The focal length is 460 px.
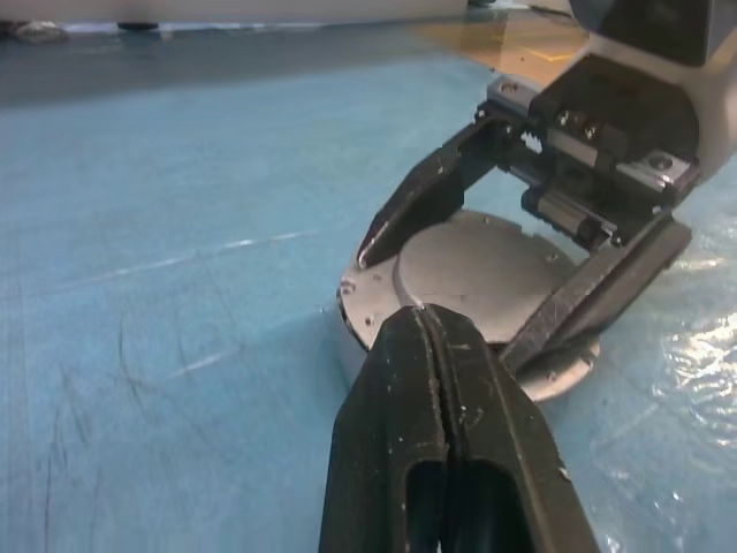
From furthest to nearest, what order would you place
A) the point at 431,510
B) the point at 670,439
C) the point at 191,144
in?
1. the point at 191,144
2. the point at 670,439
3. the point at 431,510

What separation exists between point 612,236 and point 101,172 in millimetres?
289

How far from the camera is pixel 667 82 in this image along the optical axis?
0.137 meters

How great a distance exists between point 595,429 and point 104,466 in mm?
168

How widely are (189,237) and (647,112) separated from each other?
207mm

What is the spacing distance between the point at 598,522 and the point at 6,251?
10.83 inches

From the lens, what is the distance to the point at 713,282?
23.9 cm

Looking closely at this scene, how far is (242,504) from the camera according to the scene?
0.136 meters

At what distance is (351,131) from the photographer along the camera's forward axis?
1.177 ft

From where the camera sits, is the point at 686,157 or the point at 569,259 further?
the point at 569,259

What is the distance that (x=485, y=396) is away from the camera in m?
0.067

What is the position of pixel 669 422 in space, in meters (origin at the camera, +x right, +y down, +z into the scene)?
(0.113, 0.053, 0.169)

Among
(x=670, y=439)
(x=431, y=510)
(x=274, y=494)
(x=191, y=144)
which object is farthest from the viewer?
(x=191, y=144)

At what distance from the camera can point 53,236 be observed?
9.05 inches

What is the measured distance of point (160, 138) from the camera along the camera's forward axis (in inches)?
12.92

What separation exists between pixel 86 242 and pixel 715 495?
0.285 meters

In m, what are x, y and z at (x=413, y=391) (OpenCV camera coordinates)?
(0.007, 0.016, 0.068)

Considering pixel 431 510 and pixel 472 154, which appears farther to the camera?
pixel 472 154

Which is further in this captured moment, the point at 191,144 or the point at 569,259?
the point at 191,144

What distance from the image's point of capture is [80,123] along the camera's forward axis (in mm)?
339

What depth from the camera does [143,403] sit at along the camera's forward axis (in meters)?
0.160

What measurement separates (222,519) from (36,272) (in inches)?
6.08

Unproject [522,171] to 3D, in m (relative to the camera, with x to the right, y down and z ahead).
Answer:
(0.059, -0.043, 0.176)
